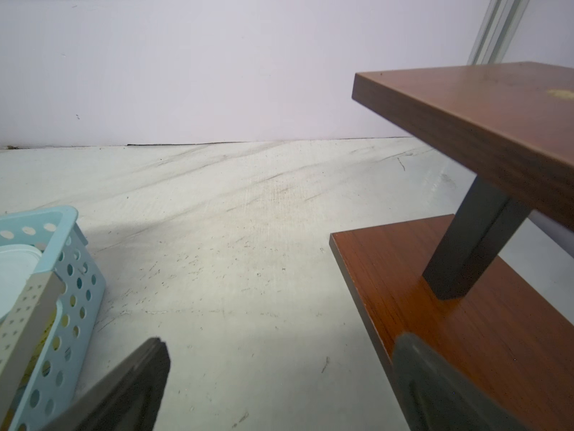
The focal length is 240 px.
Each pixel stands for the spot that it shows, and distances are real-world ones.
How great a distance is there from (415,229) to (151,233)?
0.30m

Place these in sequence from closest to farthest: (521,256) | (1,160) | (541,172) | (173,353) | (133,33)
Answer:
(541,172), (173,353), (521,256), (133,33), (1,160)

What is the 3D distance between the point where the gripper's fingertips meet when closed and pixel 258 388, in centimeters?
10.3

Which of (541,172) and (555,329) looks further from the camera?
(555,329)

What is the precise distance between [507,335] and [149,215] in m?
0.37

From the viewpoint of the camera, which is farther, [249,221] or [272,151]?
[272,151]

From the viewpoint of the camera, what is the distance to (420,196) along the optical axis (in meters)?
0.33

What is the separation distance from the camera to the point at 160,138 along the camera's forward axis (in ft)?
1.42

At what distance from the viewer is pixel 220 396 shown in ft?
0.56

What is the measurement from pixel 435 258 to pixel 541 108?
12.6 centimetres

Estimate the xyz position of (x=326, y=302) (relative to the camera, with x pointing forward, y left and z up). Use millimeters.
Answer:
(221, -35, -73)

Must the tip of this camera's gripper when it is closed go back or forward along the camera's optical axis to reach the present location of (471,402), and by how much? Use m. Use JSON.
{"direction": "back", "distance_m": 0.033}

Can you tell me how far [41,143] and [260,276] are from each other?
50.3cm

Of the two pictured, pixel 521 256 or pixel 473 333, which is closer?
pixel 473 333

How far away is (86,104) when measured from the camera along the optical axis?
0.39 meters

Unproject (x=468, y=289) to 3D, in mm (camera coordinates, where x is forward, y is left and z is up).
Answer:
(203, -147, -56)

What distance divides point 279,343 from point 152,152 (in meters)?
0.38

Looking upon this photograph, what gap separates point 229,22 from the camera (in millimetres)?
336

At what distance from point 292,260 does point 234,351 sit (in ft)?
0.32

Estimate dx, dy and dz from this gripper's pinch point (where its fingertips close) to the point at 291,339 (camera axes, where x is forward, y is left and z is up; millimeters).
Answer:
(102, -6, -44)

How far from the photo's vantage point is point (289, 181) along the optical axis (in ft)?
1.17

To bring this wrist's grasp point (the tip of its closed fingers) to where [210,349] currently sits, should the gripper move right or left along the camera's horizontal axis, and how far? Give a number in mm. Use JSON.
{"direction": "left", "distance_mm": 58}

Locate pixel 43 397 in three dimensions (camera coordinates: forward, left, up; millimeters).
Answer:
(137, 141, -98)

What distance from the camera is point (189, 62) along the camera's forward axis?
1.192 ft

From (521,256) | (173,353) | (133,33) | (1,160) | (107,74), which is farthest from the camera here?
(1,160)

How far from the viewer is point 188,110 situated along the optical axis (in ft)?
1.33

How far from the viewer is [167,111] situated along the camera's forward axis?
404mm
